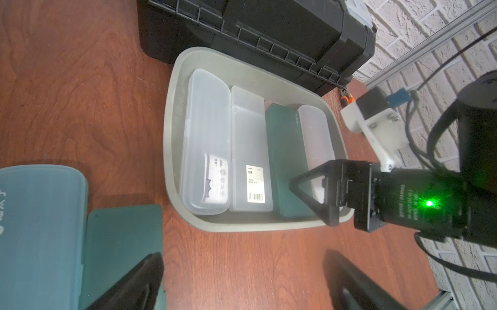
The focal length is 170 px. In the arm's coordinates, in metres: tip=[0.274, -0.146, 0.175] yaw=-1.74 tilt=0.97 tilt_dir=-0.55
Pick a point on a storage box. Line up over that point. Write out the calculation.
Storage box: at (242, 225)
Spot straight below the gripper: (184, 247)
Gap right in the image: about 0.051 m
Gap up in the image: about 0.024 m
Image right, in the arm's axes = (cos(yaw), sin(yaw)) = (cos(-1.74), sin(-1.74)) = (-0.168, -0.986)
Image up, in the arm's axes = (-sin(yaw), cos(yaw)) = (0.986, -0.168)
Move = gap right * image right + gap up * image up = 0.051 * (-0.168, -0.986) + 0.024 * (0.986, -0.168) = (0.015, -0.054) m
Target = tip + move = (0.274, -0.146) + (0.015, -0.054) = (0.289, -0.200) m
Distance to move = sqrt(0.015^2 + (-0.054)^2) = 0.056 m
Lined up before the move (within 0.02 m)? 0.056 >= 0.02, so no
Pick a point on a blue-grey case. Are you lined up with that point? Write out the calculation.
Blue-grey case: at (40, 236)
Spot straight below the gripper: (184, 247)
Gap right in the image: about -0.136 m
Gap up in the image: about 0.011 m
Image right, in the arm's axes = (cos(yaw), sin(yaw)) = (cos(-1.74), sin(-1.74)) = (-0.168, -0.986)
Image up, in the arm's axes = (-sin(yaw), cos(yaw)) = (0.986, -0.168)
Move = gap right * image right + gap up * image up = -0.136 * (-0.168, -0.986) + 0.011 * (0.986, -0.168) = (0.034, 0.132) m
Target = tip + move = (0.274, -0.146) + (0.034, 0.132) = (0.308, -0.014) m
Distance to move = sqrt(0.034^2 + 0.132^2) = 0.136 m
Lined up (within 0.02 m)? 0.136 >= 0.02, so no
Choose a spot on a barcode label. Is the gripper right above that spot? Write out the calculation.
Barcode label: at (255, 184)
Spot straight below the gripper: (184, 247)
Gap right in the image: about 0.093 m
Gap up in the image: about 0.084 m
Image right, in the arm's axes = (cos(yaw), sin(yaw)) = (cos(-1.74), sin(-1.74)) = (-0.168, -0.986)
Image up, in the arm's axes = (-sin(yaw), cos(yaw)) = (0.986, -0.168)
Move = gap right * image right + gap up * image up = 0.093 * (-0.168, -0.986) + 0.084 * (0.986, -0.168) = (0.067, -0.106) m
Target = tip + move = (0.274, -0.146) + (0.067, -0.106) = (0.341, -0.252) m
Distance to move = sqrt(0.067^2 + (-0.106)^2) = 0.125 m
Lined up (within 0.02 m)? 0.125 >= 0.02, so no
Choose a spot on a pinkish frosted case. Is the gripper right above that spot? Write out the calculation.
Pinkish frosted case: at (314, 134)
Spot straight below the gripper: (184, 247)
Gap right in the image: about 0.221 m
Gap up in the image: about 0.193 m
Image right, in the arm's axes = (cos(yaw), sin(yaw)) = (cos(-1.74), sin(-1.74)) = (-0.168, -0.986)
Image up, in the arm's axes = (-sin(yaw), cos(yaw)) = (0.986, -0.168)
Move = gap right * image right + gap up * image up = 0.221 * (-0.168, -0.986) + 0.193 * (0.986, -0.168) = (0.153, -0.250) m
Target = tip + move = (0.274, -0.146) + (0.153, -0.250) = (0.427, -0.396) m
Distance to move = sqrt(0.153^2 + (-0.250)^2) = 0.293 m
Lined up (within 0.02 m)? 0.293 >= 0.02, so no
